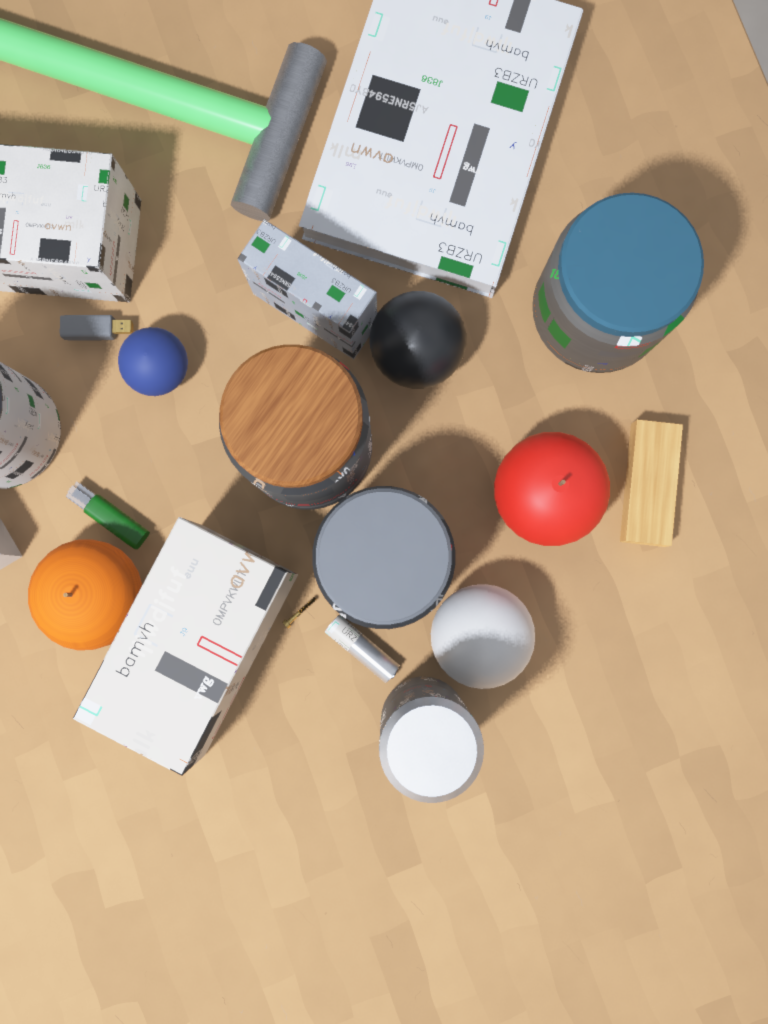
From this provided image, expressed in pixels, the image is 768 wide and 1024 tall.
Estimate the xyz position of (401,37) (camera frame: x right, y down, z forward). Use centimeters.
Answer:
(1.1, -30.1, 66.6)

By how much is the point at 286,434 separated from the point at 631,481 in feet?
0.764

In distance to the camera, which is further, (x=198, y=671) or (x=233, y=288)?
(x=233, y=288)

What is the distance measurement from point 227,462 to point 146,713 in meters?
0.171

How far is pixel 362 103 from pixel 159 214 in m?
0.149

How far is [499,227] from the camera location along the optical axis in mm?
657

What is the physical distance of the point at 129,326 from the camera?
669 millimetres

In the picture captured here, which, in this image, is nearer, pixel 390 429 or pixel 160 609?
pixel 160 609

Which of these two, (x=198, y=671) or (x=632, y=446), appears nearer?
(x=198, y=671)

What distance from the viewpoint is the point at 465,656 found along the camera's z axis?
0.605 meters

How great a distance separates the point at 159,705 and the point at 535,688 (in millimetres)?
233

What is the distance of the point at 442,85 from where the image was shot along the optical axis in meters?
0.664

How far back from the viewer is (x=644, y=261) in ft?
1.898

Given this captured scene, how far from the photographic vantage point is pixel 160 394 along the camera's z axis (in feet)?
2.145

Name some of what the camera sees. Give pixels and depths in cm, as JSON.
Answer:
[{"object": "jar", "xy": [383, 557], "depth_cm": 57.2}]

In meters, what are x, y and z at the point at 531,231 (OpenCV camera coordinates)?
(0.096, -0.183, 0.683)

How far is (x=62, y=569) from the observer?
23.97 inches

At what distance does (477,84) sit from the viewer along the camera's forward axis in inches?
26.13
